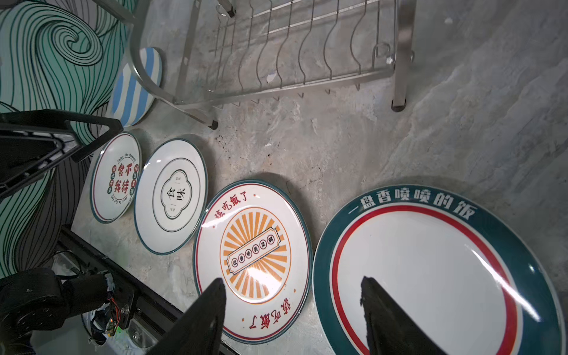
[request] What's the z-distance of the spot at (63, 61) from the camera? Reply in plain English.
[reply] The spot at (63, 61) is at a depth of 20.9 in.
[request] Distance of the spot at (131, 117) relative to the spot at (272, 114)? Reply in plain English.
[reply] Going straight from the spot at (272, 114) to the spot at (131, 117) covers 16.5 in.
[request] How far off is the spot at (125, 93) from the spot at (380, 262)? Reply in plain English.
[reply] Measured point to point, the spot at (380, 262) and the spot at (125, 93) are 27.5 in apart.
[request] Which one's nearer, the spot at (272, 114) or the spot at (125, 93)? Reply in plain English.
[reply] Of the spot at (272, 114) and the spot at (125, 93), the one in front from the camera's view is the spot at (272, 114).
